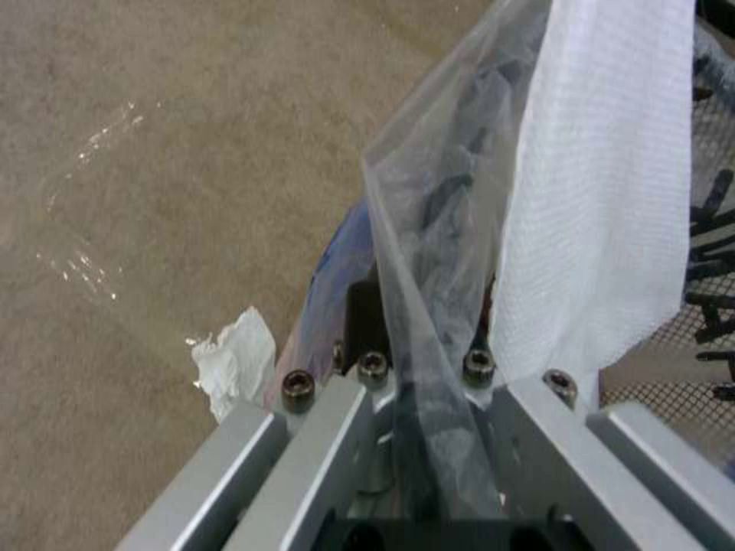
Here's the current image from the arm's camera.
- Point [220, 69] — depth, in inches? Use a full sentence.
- The z-distance from the camera to point [220, 69] is 24.1 inches.
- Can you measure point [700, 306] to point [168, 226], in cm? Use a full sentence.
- In the real scene, point [700, 306] and point [168, 226] are separated by 52.2 centimeters, point to point.
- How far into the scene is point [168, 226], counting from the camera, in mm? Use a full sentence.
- Seen from the camera, point [168, 226] lies at a depth of 487 millimeters.
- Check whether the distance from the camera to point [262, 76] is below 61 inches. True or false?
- true
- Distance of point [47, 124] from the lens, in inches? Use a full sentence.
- Seen from the camera, point [47, 124] lies at a depth of 19.9 inches.
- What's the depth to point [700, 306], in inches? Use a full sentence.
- From the viewpoint of this photo, point [700, 306] is 6.8 inches away.
